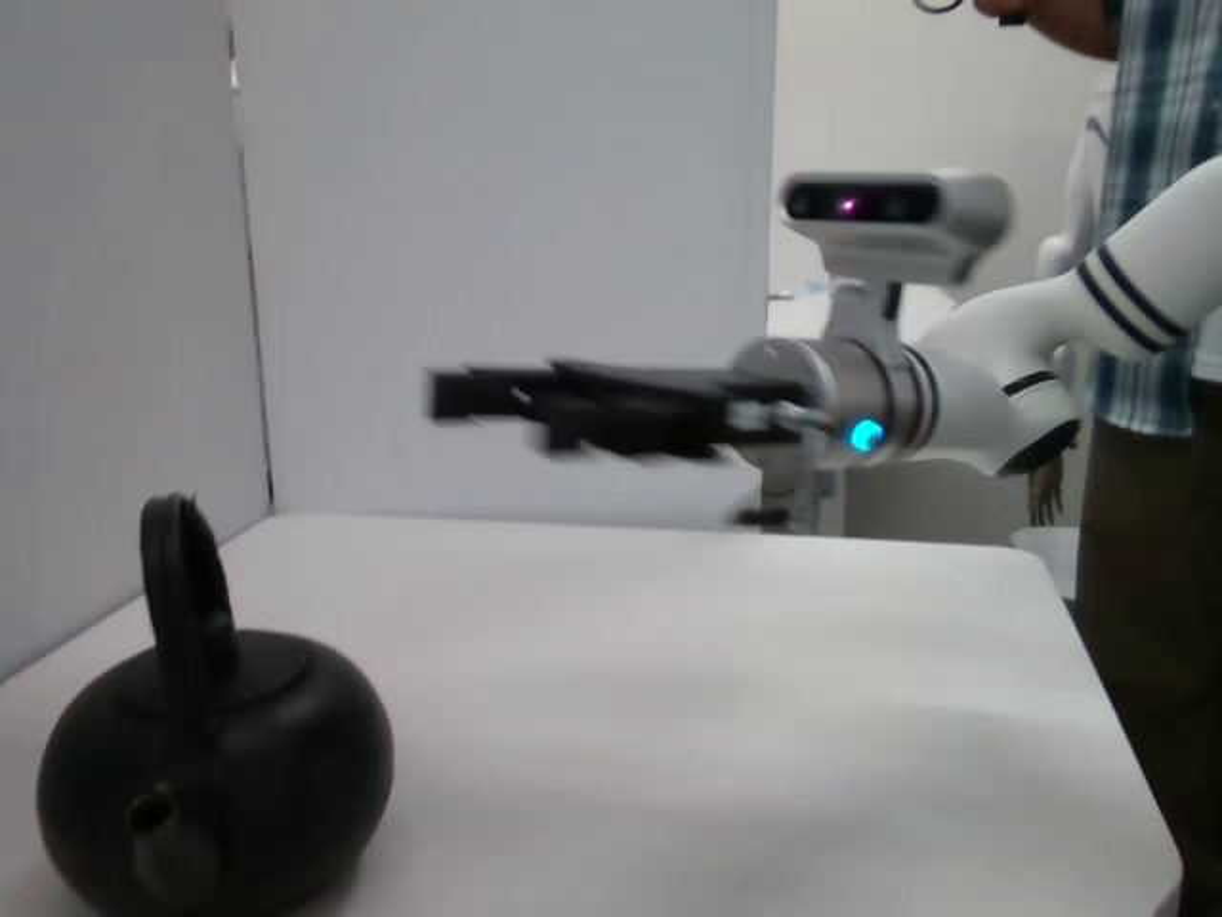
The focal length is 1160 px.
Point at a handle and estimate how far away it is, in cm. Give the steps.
Location: (184, 574)
Edges: (170, 497), (207, 710)
Span in pixels = √((207 - 170)² + (710 - 497)²) = 216 px
True span ≈ 8.1 cm
Depth = focal length × true span / span in pixels = 1160 × 8.1 / 216 = 43.5 cm
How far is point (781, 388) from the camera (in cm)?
48.4
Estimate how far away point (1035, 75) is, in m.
2.580
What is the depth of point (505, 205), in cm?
87.2
